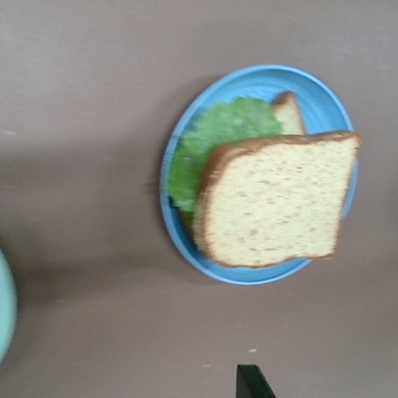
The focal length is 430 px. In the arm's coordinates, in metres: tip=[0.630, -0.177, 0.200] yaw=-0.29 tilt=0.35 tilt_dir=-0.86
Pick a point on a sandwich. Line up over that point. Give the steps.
Sandwich: pixel (275, 211)
Going straight down, the gripper lands at: (53, 224)
Gap right in the picture ~ 0.175 m
Gap up in the picture ~ 0.008 m
Picture right, in the arm's axes = (cos(yaw), sin(yaw)) = (cos(-0.29), sin(-0.29)) = (0.958, -0.286)
Picture up, in the arm's axes = (-sin(yaw), cos(yaw)) = (0.286, 0.958)
Move = gap right * picture right + gap up * picture up = 0.175 * (0.958, -0.286) + 0.008 * (0.286, 0.958) = (0.170, -0.042) m
New position = tip + move = (0.630, -0.177) + (0.170, -0.042) = (0.800, -0.219) m
Length of the move = sqrt(0.170**2 + (-0.042)**2) = 0.175 m
Already lined up (within 0.02 m)? 0.175 >= 0.02, so no
